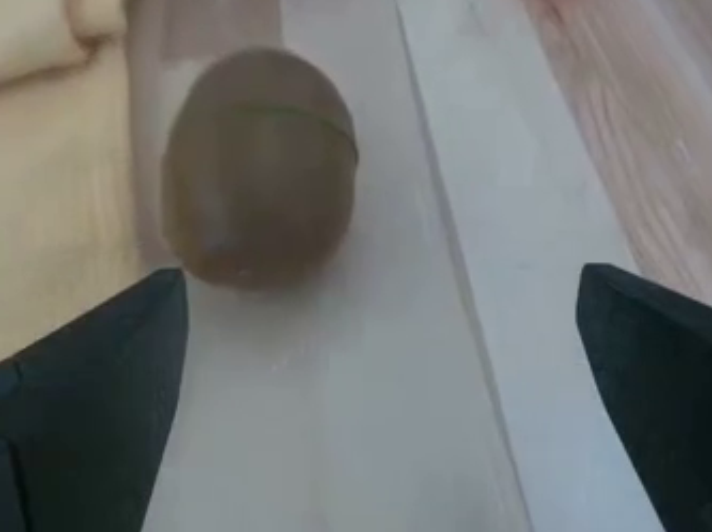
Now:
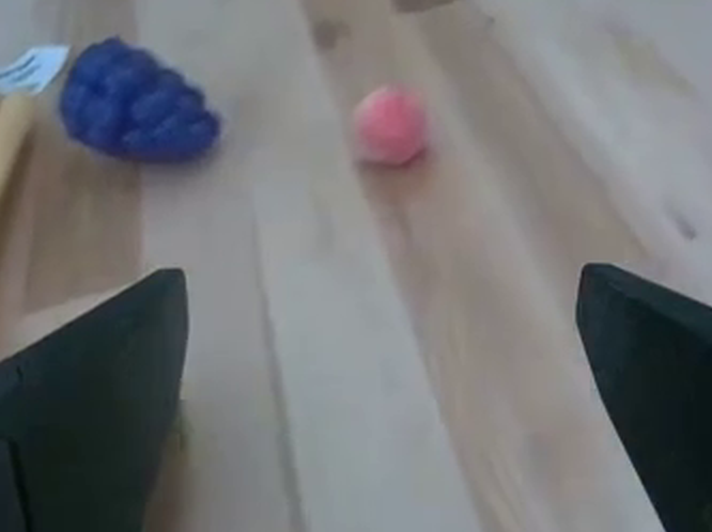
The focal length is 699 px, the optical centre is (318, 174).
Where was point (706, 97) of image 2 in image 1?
out of view
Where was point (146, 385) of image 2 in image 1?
on the gripper
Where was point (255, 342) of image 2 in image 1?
[407, 107]
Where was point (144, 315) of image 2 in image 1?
on the gripper
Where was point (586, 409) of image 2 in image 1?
out of view
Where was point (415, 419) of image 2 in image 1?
[574, 182]
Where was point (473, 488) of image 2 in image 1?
[633, 242]
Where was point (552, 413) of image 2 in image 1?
out of view
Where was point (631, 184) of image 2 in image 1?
out of view
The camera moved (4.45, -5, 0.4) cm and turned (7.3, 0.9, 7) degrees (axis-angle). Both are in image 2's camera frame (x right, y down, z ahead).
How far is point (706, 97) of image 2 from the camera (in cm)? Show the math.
In image 1: out of view, so can't triangulate
Estimated depth ≈ 26.0 cm
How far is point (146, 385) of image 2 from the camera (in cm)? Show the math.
In image 1: it moves with the camera, so can't triangulate
Estimated depth ≈ 8.7 cm
